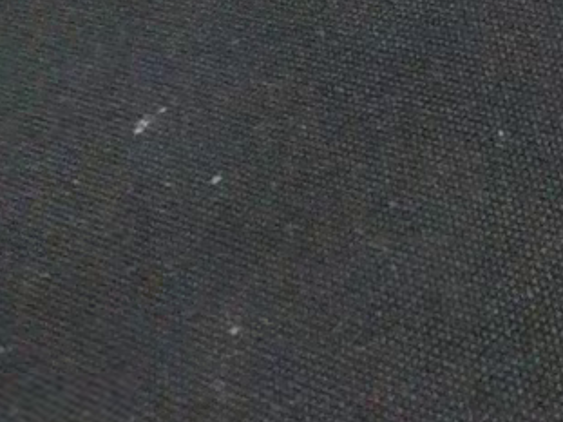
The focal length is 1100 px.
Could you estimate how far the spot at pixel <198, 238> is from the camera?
about 12.5 centimeters
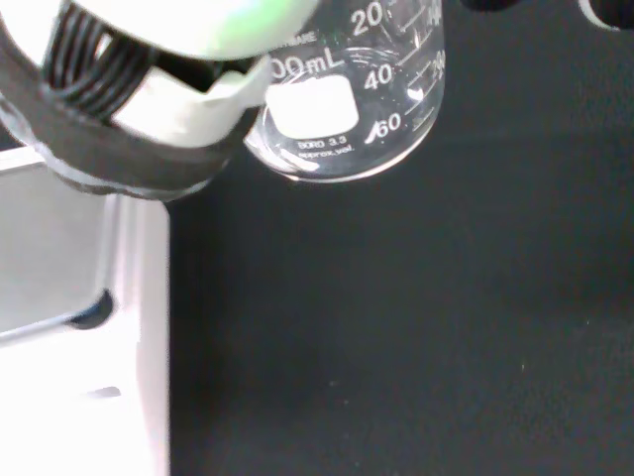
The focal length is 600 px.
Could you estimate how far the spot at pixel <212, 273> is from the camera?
about 41.7 centimeters
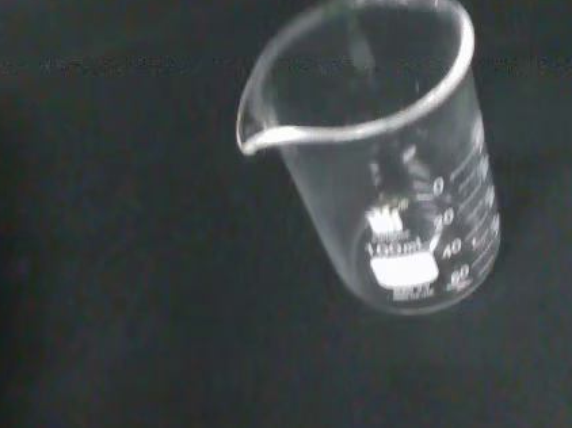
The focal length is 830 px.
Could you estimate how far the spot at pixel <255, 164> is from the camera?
about 29.7 centimeters
